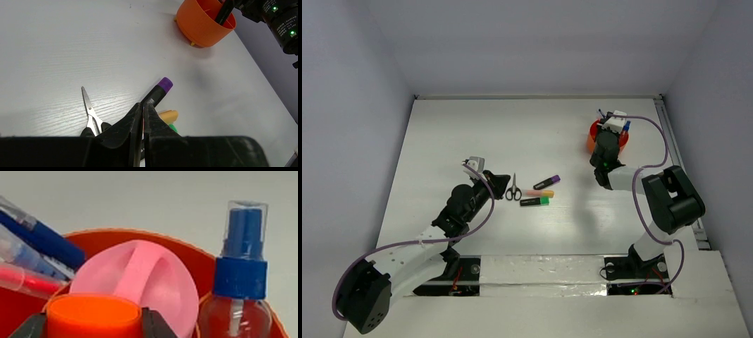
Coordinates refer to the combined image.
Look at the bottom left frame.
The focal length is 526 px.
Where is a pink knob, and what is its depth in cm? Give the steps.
Pixel: (138, 284)
Opposite edges: (91, 259), (198, 306)
Size in pixels = sqrt((198 - 91)^2 + (306 - 259)^2) = 117 px
Actual size: about 3.8 cm
Depth = focal length * actual size / size in pixels = 526 * 3.8 / 117 = 17.1 cm
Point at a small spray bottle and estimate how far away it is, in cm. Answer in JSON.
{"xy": [237, 293], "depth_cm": 21.7}
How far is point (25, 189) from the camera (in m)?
0.418
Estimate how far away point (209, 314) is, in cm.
22.0
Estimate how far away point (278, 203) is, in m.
0.411
